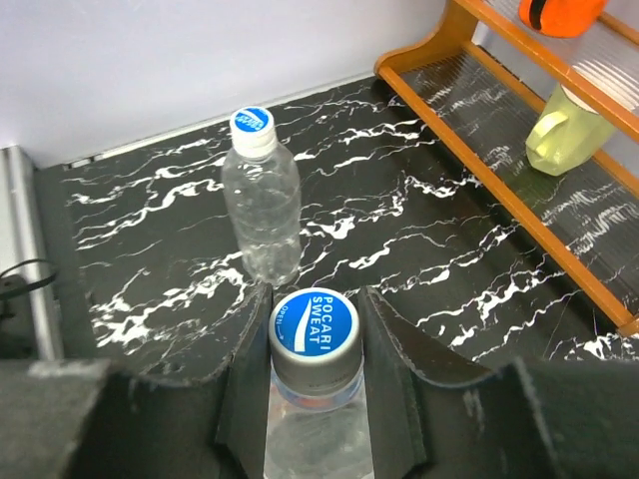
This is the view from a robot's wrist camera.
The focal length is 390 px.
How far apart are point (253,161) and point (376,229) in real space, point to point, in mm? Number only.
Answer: 232
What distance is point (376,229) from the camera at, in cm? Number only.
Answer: 47.9
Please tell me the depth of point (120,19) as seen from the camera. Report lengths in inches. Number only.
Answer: 18.1
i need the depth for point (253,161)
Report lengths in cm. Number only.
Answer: 28.2
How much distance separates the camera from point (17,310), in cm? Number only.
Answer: 39.0
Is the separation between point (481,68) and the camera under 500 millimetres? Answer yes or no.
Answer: no
